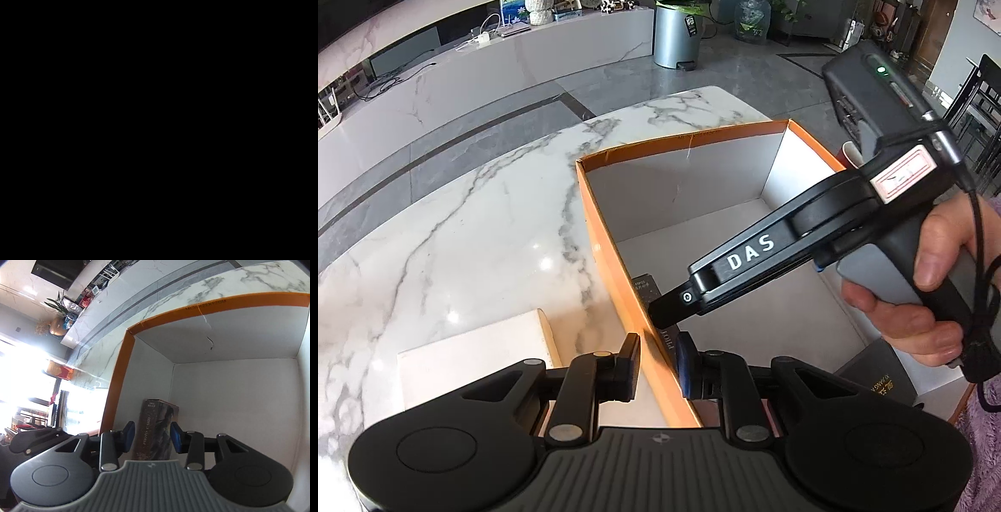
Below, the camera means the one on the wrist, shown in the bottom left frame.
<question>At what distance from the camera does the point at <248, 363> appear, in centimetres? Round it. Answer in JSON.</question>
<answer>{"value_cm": 17}</answer>
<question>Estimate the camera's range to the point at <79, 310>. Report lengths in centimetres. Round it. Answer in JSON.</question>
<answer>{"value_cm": 178}</answer>
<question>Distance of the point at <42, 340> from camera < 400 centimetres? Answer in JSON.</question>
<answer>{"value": true}</answer>
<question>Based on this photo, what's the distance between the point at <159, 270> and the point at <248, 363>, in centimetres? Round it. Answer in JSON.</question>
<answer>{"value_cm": 152}</answer>
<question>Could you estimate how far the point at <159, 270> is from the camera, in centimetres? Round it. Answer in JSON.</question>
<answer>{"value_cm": 111}</answer>
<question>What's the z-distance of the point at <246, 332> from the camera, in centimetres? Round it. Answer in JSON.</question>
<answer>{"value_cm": 14}</answer>
